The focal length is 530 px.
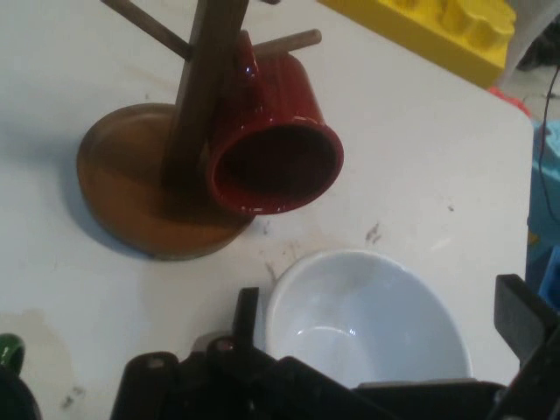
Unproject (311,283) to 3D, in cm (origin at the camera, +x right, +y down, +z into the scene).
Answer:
(2.1, 5.3, 37.2)

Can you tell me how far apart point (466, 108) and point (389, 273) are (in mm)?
344

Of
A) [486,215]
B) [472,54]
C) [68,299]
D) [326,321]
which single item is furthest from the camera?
[472,54]

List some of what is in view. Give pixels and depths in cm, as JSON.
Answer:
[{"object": "red mug", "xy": [273, 153], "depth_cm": 43.0}, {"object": "white bowl", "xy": [364, 319], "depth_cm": 39.9}, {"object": "green mug", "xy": [10, 376], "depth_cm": 25.1}]

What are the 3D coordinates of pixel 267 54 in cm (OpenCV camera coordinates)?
(-0.9, -9.9, 33.9)

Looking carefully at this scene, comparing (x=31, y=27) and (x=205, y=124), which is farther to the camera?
(x=31, y=27)

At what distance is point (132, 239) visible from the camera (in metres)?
0.38

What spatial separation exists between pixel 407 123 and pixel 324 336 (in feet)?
0.97

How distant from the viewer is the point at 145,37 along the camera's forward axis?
1.756 ft

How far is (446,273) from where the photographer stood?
480 millimetres

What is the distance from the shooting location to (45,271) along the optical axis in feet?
1.19

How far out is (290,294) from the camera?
0.35 meters

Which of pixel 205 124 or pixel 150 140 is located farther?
pixel 150 140

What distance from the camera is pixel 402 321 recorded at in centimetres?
39.0

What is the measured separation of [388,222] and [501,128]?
0.25 metres

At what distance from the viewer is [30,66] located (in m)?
0.47

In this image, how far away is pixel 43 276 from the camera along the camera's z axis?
1.184 feet

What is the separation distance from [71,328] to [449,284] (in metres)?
0.31
